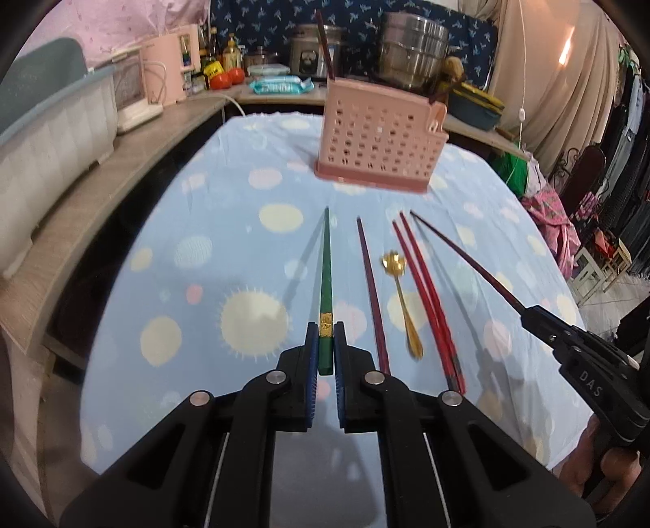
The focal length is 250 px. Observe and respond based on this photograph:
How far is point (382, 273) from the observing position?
259mm

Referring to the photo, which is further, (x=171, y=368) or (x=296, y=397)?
(x=171, y=368)

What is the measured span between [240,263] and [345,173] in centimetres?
20.3

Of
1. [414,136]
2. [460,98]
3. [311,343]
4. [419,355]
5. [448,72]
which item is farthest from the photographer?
[448,72]

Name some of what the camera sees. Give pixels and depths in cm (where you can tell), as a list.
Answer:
- maroon chopstick [372, 293]: 24.1 cm
- gold flower-headed spoon [402, 301]: 24.1 cm
- wooden counter [102, 195]
- green chopstick [326, 276]
- pink perforated utensil basket [380, 140]: 30.7 cm

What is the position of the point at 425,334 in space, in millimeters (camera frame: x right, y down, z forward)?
(95, 68, 219)

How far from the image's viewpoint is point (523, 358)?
0.204 meters

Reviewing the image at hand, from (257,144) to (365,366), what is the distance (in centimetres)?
43.3

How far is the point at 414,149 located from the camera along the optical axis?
1.040 feet

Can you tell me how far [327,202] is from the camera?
321 mm

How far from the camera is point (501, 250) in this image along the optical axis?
311mm

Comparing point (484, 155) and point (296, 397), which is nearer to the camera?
point (296, 397)

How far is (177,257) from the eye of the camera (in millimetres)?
239

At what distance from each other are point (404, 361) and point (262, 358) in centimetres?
12.2

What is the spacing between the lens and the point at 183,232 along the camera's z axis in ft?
0.861

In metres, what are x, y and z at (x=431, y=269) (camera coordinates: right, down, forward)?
(0.122, 0.006, 0.271)

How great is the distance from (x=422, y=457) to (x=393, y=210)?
31.8 centimetres

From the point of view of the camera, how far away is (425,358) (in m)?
0.204
